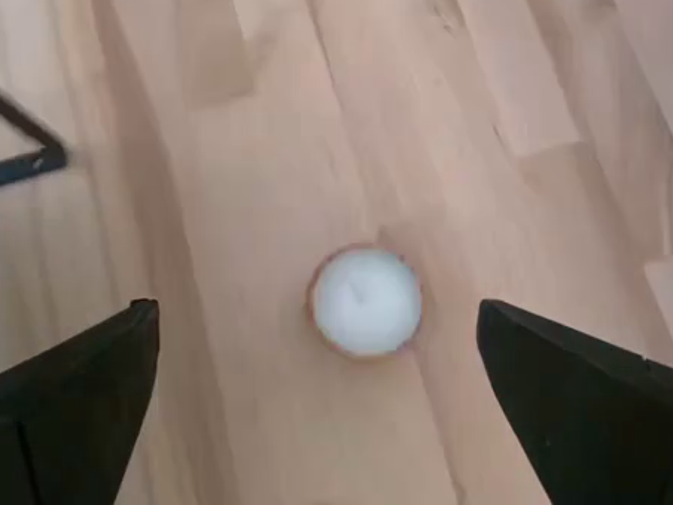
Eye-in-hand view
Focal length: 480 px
**Question:** Hey, how wide's the small white candle seen at 364,300? (Unit: centimetres) Number only.
**Answer:** 5.7

**Question:** What's the distance to the small white candle seen at 364,300 from the camera position? (Unit: centimetres) Number only.
**Answer:** 25.0

